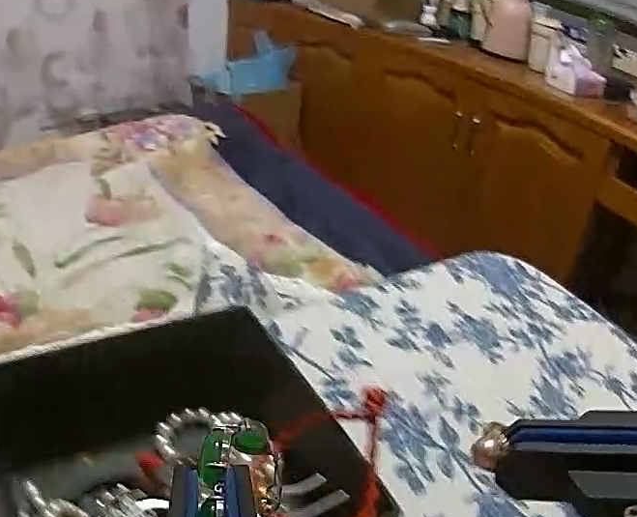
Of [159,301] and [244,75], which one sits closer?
[159,301]

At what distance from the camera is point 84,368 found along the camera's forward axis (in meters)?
0.237

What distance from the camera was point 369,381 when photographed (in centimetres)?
32.7

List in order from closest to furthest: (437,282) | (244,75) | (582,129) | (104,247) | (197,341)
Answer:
1. (197,341)
2. (437,282)
3. (104,247)
4. (582,129)
5. (244,75)

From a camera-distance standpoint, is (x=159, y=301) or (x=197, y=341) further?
(x=159, y=301)

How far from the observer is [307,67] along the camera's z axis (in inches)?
75.10

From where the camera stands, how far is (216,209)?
1.074 m

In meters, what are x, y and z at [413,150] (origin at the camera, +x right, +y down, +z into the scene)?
(0.273, -0.308, 1.665)

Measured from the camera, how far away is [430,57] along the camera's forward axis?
5.052ft

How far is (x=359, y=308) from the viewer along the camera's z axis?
0.381 m

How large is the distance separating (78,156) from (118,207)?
260 millimetres

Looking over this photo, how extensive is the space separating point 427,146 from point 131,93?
1.088 meters

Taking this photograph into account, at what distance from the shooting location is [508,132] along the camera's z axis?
1.412m

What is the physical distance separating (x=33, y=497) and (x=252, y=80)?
5.877 feet

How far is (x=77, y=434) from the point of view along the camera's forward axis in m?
0.245

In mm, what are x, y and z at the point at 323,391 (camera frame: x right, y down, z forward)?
(3, 71, 314)

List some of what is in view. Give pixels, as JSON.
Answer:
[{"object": "red cord", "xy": [349, 443]}]

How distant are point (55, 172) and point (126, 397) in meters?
1.015
